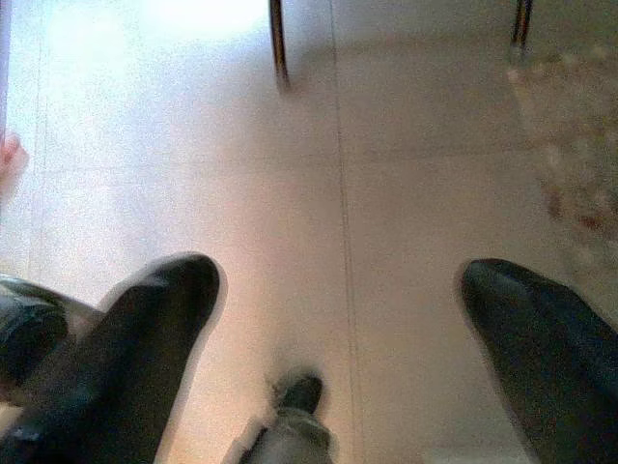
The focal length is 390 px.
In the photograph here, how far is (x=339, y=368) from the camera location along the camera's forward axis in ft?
2.08

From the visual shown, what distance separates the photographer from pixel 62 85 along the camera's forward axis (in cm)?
75.3

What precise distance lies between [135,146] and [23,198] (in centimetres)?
23.8

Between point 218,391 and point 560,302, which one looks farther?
point 218,391

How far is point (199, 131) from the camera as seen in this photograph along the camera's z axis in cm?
71.3

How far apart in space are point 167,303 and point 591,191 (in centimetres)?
78.0

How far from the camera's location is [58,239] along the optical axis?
0.71 m

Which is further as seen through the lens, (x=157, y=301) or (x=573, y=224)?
(x=573, y=224)

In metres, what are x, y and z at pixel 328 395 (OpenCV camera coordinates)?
(0.030, 0.274, 0.630)

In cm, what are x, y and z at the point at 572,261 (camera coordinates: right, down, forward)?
(44.0, 5.7, 64.9)

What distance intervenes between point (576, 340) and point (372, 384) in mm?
615

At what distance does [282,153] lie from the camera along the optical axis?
69.5 centimetres

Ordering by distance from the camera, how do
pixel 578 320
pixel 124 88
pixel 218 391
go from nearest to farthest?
pixel 578 320 < pixel 218 391 < pixel 124 88

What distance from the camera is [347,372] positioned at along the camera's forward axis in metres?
0.63

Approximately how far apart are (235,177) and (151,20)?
1.203 feet

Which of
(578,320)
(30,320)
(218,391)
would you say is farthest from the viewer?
(218,391)

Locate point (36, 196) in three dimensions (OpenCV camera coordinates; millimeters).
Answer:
(-518, -58, 727)

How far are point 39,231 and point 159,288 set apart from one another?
796mm

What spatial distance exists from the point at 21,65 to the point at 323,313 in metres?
0.77

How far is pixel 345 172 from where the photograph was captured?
68.3 centimetres

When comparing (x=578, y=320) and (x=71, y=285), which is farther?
(x=71, y=285)

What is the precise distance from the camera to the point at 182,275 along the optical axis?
0.280ft

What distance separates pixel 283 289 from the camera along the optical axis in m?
0.66
